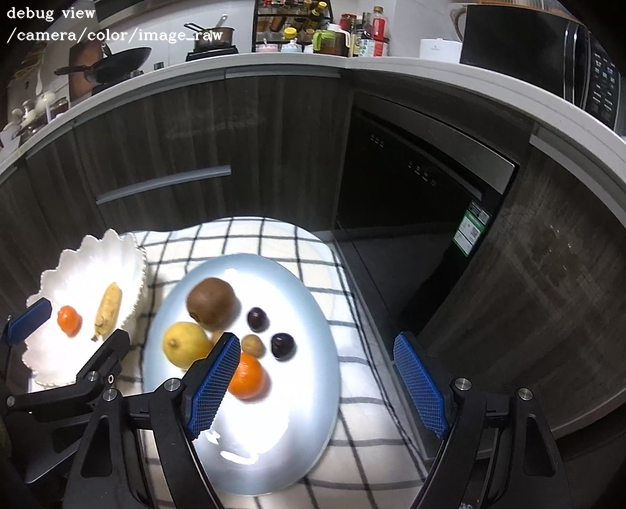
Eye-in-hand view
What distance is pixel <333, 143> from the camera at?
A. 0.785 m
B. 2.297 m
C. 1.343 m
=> A.
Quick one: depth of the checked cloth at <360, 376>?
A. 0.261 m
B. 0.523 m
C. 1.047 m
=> A.
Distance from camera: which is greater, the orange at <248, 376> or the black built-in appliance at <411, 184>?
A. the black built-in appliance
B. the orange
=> A.
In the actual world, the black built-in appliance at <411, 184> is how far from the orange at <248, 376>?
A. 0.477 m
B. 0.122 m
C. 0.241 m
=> A.
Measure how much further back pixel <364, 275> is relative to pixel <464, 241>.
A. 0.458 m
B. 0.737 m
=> A.
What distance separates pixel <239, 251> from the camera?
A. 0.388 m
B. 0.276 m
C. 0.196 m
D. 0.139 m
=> A.
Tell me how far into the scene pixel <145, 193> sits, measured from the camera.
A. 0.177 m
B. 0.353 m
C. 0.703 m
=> C.
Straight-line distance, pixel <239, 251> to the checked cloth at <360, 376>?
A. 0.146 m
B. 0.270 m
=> B.
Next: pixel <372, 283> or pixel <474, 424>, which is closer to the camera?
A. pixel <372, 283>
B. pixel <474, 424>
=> B.
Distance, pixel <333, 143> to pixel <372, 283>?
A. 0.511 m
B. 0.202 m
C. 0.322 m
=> A.
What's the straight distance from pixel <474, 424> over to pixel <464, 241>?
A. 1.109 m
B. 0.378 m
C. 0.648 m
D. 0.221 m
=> B.
